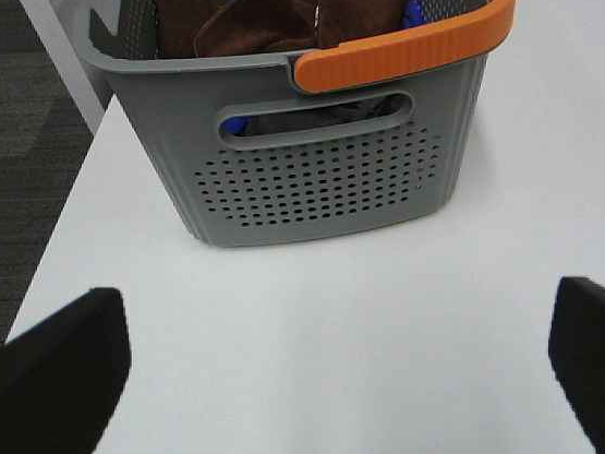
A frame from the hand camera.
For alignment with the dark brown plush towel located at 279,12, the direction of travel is left.
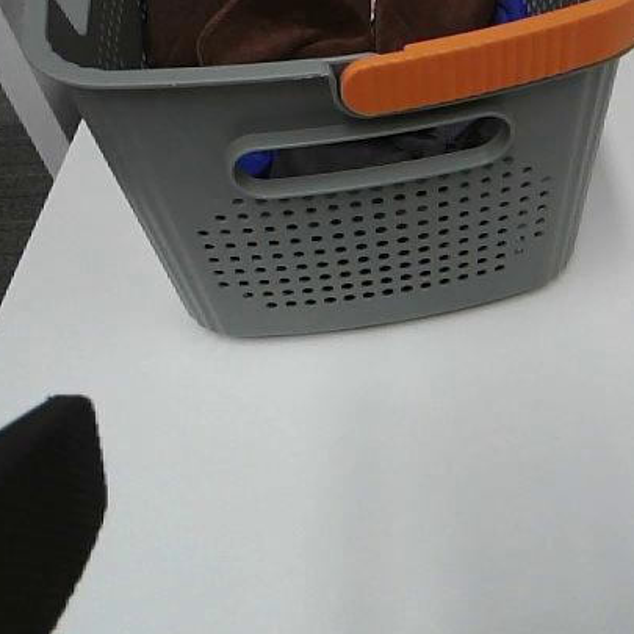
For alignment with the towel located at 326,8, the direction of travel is left.
